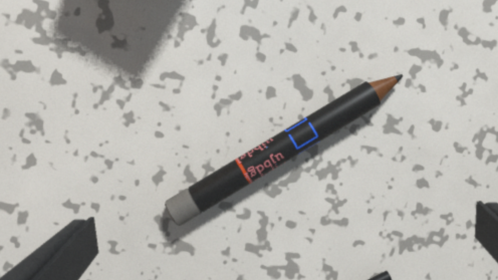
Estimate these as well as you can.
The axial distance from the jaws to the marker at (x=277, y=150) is 4 inches.
